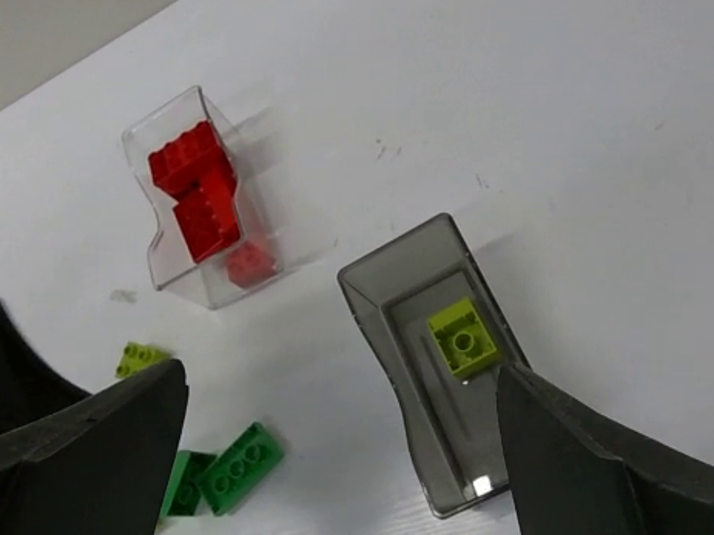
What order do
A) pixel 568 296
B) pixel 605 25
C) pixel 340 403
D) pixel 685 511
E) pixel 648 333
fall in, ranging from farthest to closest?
pixel 605 25
pixel 340 403
pixel 568 296
pixel 648 333
pixel 685 511

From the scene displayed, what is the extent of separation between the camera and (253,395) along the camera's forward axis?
448 millimetres

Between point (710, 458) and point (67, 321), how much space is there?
514 millimetres

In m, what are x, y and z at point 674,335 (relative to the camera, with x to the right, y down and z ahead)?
(0.189, 0.040, 0.355)

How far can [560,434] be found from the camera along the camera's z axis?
100 mm

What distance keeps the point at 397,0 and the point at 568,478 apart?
0.512m

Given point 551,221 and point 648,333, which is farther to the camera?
point 551,221

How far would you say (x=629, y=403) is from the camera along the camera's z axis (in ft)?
1.150

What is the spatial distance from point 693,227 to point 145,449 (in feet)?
1.182

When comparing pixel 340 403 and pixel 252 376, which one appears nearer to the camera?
pixel 340 403

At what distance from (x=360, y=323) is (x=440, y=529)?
138 mm

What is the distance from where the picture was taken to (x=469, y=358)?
0.381 meters

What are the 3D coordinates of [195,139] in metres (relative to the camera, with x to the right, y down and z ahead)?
(-0.129, -0.101, 0.487)

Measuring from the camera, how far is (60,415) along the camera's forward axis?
0.105m

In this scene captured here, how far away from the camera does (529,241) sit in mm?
410

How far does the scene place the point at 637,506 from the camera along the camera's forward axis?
2.83 inches

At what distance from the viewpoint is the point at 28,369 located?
0.256 m
